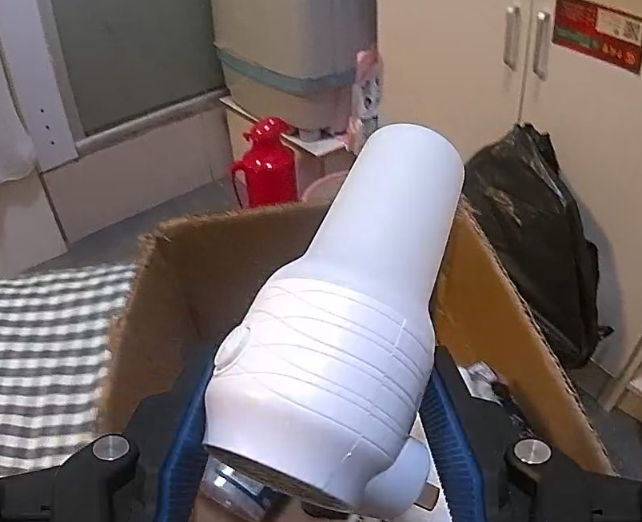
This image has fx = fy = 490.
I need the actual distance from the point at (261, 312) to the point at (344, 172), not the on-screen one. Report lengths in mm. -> 1041 mm
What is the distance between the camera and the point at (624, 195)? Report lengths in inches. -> 24.9 in
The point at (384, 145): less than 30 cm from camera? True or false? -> true
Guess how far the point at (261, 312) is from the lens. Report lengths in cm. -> 10.0 cm
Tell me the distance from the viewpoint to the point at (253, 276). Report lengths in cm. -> 37.4 cm
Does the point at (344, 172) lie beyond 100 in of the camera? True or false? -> false
